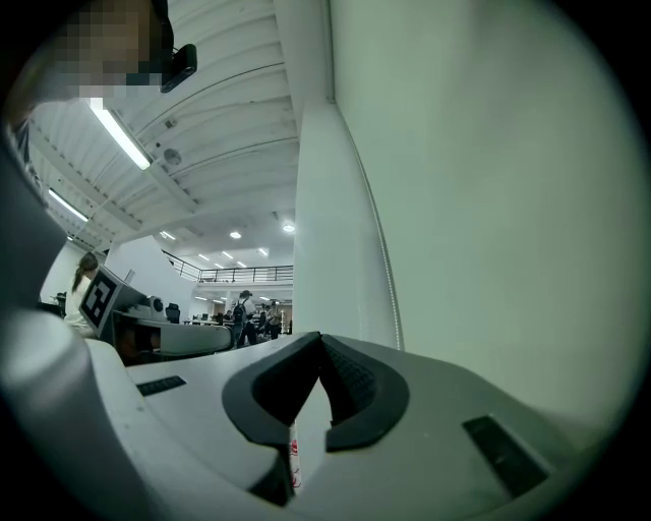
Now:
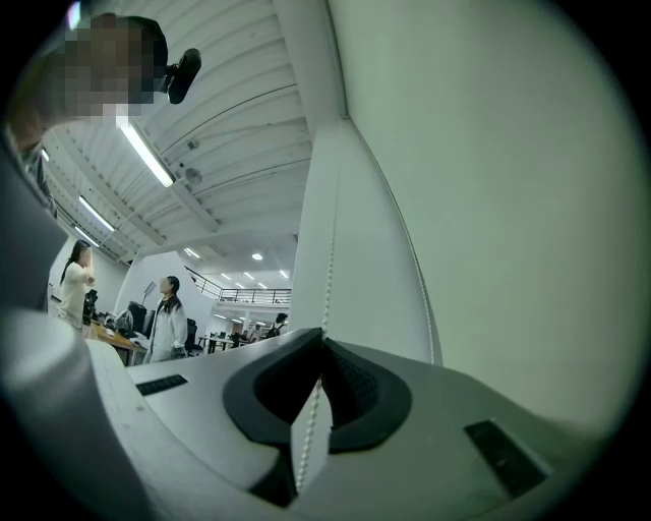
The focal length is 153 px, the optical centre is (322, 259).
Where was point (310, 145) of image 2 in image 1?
[295, 125]
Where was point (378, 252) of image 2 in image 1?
[356, 240]
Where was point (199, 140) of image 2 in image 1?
[177, 119]
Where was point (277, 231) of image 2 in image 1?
[257, 210]
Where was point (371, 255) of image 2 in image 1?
[351, 242]
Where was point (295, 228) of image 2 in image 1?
[275, 207]
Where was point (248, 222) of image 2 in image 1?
[227, 201]
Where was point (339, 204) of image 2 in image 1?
[326, 197]
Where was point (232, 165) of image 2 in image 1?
[211, 143]
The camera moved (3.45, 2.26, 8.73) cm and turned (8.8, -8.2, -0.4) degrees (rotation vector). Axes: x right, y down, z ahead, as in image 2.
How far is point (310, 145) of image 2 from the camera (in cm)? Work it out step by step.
In image 1: (295, 125)
Lens distortion: too large to triangulate
Depth ≈ 122.6 cm
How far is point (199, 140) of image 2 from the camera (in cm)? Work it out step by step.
In image 1: (177, 119)
Lens distortion: too large to triangulate
Depth ≈ 105.6 cm
